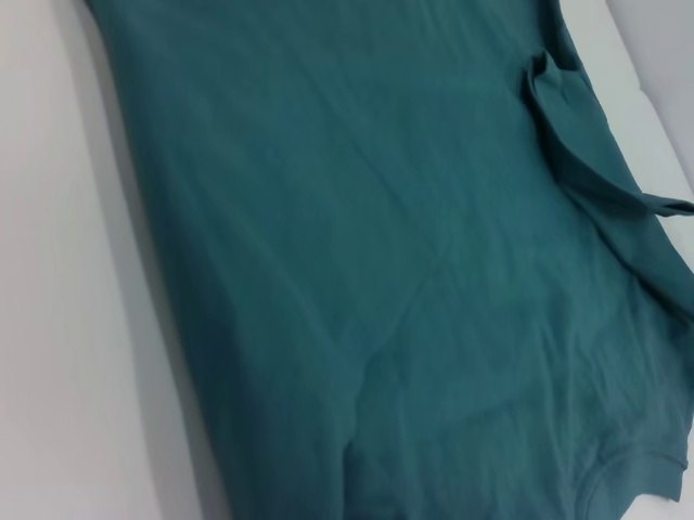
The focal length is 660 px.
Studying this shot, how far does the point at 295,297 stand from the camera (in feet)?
0.720

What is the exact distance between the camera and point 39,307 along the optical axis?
0.165 metres

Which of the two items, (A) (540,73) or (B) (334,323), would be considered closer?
(B) (334,323)

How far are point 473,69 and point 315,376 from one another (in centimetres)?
26.9

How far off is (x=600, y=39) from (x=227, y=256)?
69.0 centimetres

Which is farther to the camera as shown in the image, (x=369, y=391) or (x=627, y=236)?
(x=627, y=236)

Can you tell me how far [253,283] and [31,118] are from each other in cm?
7.7

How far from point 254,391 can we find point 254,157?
85 millimetres

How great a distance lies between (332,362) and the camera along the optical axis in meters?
0.222

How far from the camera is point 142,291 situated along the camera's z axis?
189mm

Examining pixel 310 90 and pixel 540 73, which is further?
pixel 540 73

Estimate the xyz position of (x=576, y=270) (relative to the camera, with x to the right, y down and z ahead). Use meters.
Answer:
(0.146, 0.003, 0.411)

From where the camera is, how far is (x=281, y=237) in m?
0.227

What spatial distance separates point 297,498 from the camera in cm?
19.3

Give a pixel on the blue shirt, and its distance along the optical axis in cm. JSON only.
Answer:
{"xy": [380, 272], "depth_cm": 26.3}

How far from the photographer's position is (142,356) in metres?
0.181

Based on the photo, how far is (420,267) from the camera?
0.287m

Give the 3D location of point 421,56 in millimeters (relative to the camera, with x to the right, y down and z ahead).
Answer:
(45, -116, 368)
